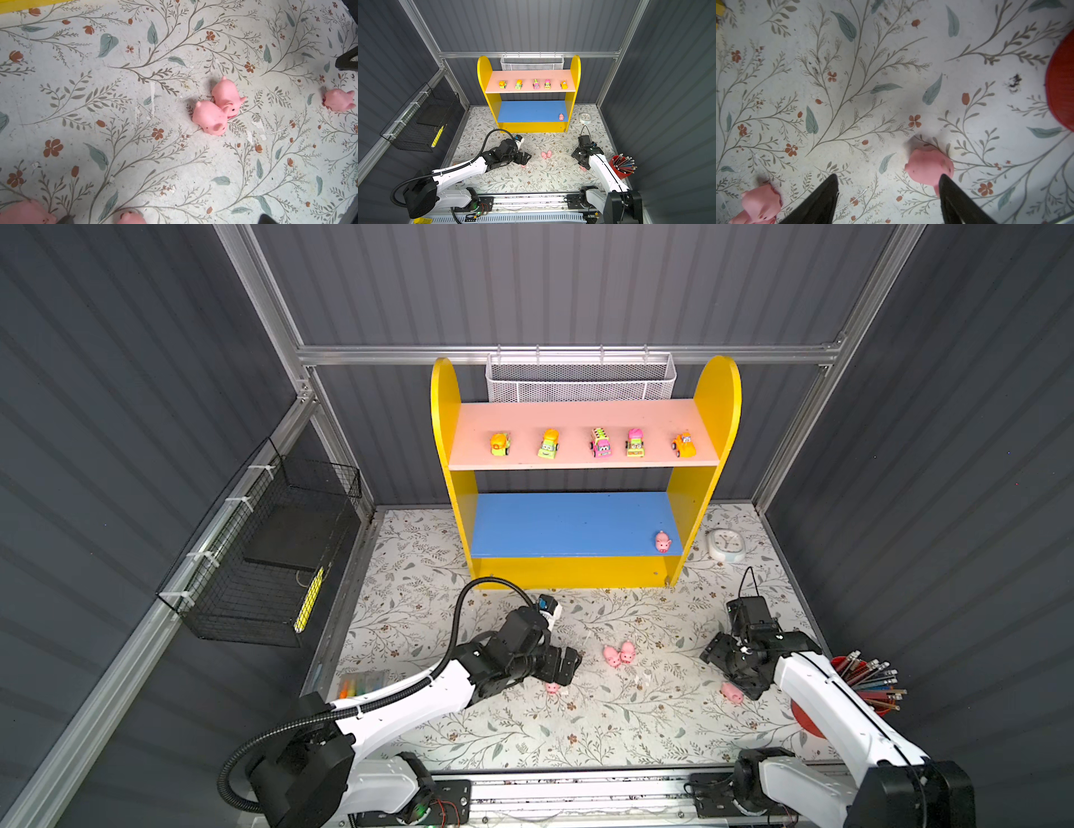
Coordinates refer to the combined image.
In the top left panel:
Using depth, how far is pixel (166,67) from pixel (94,156) in centimetres? Answer in JSON.

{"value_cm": 13.1}

What's nearer the camera in this picture, pixel (94,156) or pixel (328,141)? Answer in JSON.

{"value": "pixel (94,156)"}

Give the 3D distance separating pixel (94,161) and pixel (328,141). Give it in centimetres. Answer in JSON.

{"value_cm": 35.9}

So which is further, pixel (166,67) or pixel (99,221)? Answer in JSON.

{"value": "pixel (166,67)"}

Camera-to-pixel (94,161) range in centimetres? Answer in JSON.

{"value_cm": 17.5}

How far back from the lens is pixel (47,114) in centimetres? Answer in JSON.

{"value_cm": 17.0}

